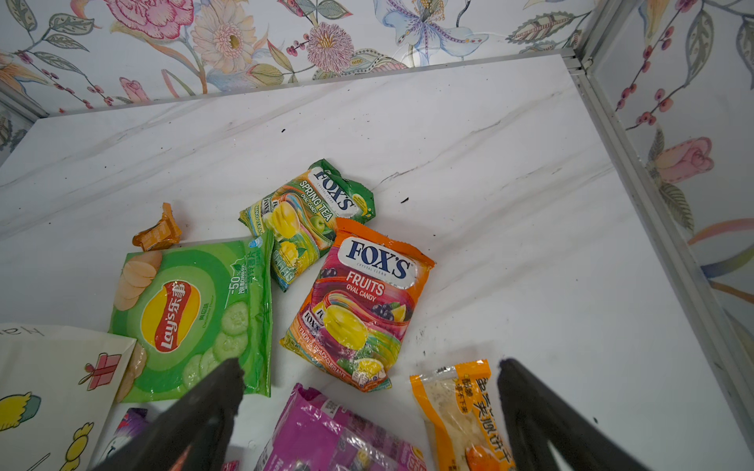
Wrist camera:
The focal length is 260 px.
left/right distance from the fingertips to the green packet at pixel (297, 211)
9.7 cm left
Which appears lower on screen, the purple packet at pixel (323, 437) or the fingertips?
The purple packet at pixel (323, 437)
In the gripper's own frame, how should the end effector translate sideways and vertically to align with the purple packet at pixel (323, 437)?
3.6 cm left, 14.4 cm down
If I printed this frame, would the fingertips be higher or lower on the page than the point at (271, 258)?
Lower
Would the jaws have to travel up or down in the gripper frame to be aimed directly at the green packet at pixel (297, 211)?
Down
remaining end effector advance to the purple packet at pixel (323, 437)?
5.4 cm
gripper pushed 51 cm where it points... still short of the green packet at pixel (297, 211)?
No
